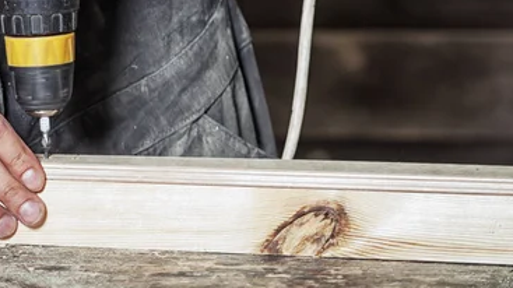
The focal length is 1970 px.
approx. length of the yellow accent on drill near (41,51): 0.05 m
